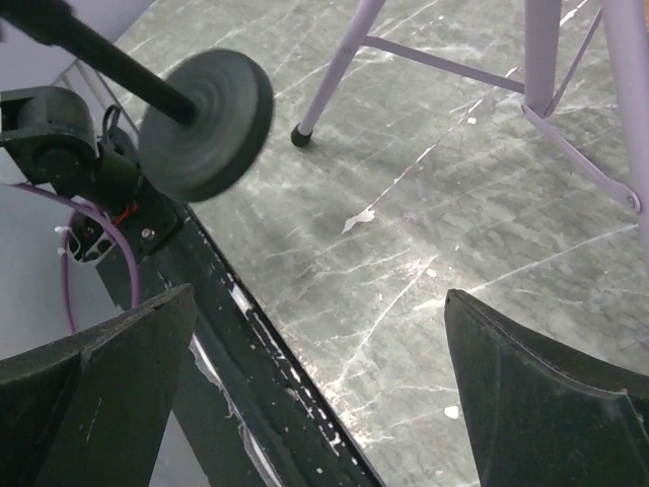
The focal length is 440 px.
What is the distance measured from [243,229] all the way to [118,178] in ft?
0.512

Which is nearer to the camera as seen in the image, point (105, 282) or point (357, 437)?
point (357, 437)

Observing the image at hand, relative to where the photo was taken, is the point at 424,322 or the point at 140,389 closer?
the point at 140,389

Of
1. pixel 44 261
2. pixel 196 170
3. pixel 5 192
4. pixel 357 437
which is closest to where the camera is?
pixel 196 170

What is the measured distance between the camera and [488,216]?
0.353 m

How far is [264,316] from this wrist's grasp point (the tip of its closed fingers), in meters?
0.266

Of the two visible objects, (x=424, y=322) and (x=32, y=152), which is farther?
(x=32, y=152)

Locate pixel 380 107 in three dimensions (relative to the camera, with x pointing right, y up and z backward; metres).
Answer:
(0.055, 0.134, -0.429)

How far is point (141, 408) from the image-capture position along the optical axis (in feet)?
0.362

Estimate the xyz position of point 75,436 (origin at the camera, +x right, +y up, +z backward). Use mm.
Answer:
(-47, -36, -83)

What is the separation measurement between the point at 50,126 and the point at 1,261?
288mm

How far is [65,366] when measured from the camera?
0.082m

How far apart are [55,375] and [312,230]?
339mm

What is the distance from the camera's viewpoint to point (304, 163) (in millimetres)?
443

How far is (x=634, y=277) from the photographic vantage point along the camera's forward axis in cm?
29.9

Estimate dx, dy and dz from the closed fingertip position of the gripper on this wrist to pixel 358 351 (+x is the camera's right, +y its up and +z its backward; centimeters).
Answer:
(3.0, -7.0, -21.0)

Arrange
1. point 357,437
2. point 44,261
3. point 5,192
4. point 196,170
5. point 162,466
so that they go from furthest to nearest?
1. point 5,192
2. point 44,261
3. point 162,466
4. point 357,437
5. point 196,170

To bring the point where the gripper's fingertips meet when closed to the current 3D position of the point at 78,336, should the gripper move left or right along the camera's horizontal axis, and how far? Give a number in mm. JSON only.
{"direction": "left", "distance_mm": 54}

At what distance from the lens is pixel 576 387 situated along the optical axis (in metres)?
0.069

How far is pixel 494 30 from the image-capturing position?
1.330 feet

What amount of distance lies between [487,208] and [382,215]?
0.088 meters

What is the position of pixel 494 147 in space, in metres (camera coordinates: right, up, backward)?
(0.145, 0.081, -0.369)

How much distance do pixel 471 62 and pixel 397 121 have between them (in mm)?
87

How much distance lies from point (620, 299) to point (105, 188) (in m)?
0.481

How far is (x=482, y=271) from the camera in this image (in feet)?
1.120

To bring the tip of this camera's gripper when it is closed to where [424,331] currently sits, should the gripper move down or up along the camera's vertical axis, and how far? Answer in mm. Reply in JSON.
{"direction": "down", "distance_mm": 51}

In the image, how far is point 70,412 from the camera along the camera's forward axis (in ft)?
0.267
